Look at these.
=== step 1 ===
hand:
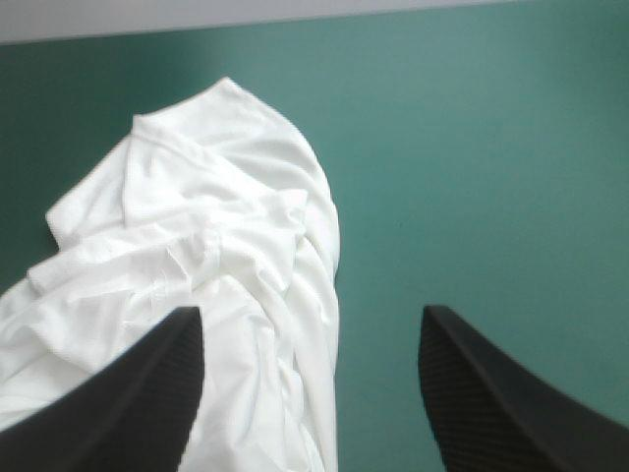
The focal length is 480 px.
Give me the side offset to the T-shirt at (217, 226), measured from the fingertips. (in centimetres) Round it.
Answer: 7 left
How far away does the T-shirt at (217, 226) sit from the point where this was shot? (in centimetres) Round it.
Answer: 38
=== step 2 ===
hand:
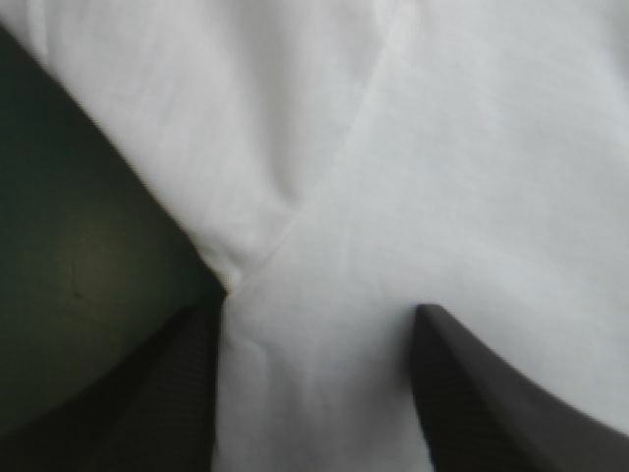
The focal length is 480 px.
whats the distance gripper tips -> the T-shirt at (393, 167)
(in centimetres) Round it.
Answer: 5
